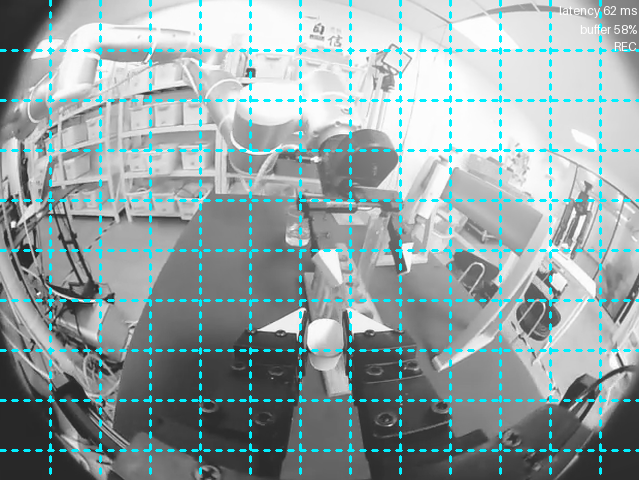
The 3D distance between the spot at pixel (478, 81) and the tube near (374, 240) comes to 3.75m.
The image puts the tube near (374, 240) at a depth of 0.28m.
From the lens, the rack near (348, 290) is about 0.29m away.
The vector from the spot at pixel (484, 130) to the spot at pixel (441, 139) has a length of 1.05m.
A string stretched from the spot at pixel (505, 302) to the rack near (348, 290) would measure 0.22m.
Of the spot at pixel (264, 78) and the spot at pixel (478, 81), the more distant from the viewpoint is the spot at pixel (478, 81).
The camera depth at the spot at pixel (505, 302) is 0.20m.
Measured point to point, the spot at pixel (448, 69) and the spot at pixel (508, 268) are 2.63m apart.
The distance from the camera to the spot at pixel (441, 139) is 2.42m.
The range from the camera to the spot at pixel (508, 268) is 1.29m.
